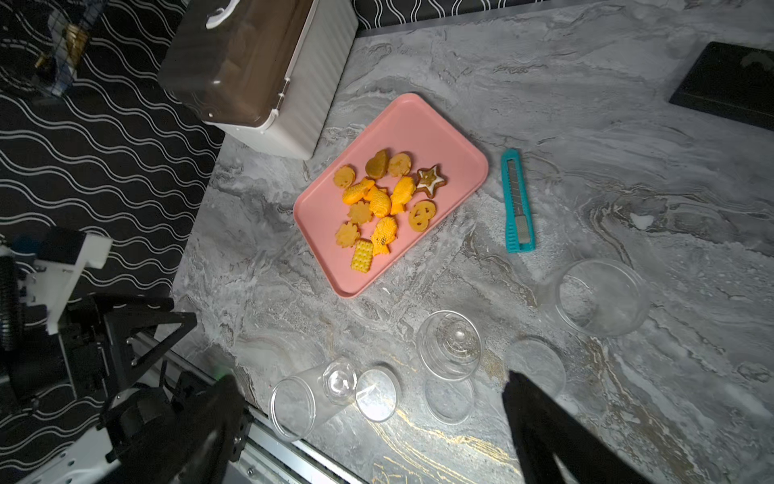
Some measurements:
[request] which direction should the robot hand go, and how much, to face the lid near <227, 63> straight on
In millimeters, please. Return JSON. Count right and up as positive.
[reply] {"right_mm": -205, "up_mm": 121}
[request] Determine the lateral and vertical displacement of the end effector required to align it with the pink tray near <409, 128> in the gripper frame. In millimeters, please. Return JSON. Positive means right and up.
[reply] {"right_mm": 56, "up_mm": 35}
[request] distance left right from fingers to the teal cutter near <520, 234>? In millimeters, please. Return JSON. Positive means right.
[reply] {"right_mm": 188}
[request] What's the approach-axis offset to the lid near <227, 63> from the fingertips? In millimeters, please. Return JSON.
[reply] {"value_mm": 363}
